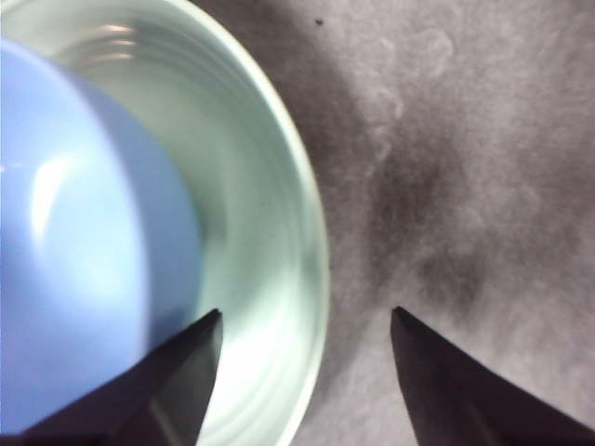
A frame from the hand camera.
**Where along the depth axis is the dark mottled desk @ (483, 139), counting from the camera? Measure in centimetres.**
12.6 cm

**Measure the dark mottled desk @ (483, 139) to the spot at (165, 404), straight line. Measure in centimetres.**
11.0 cm

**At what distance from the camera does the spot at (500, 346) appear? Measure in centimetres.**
12.8 cm

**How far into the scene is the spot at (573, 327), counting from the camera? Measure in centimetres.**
12.1 cm

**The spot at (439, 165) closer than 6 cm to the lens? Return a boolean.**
false

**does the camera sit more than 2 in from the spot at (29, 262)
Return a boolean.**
true

